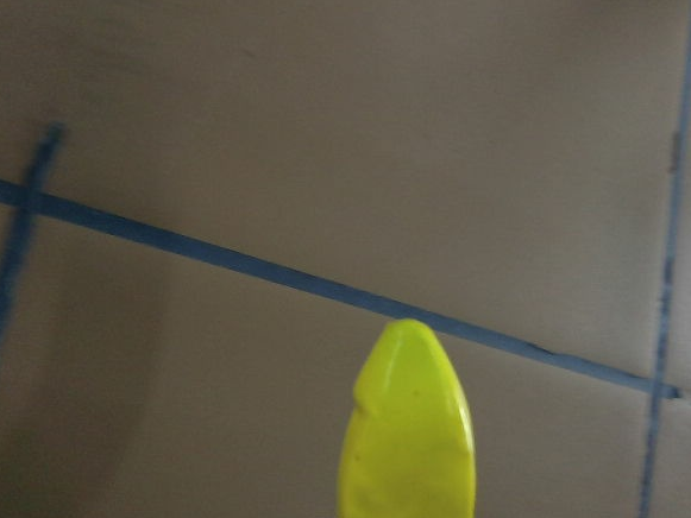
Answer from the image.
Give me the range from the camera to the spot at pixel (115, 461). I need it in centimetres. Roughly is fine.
Around 27 cm
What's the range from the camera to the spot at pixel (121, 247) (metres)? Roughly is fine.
Around 0.27 m
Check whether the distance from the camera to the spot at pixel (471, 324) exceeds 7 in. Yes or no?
Yes
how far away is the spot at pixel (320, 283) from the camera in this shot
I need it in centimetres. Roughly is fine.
Around 32 cm
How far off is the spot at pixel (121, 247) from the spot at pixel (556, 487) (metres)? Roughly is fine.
Around 0.32 m
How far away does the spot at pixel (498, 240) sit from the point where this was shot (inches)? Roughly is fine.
Around 15 in
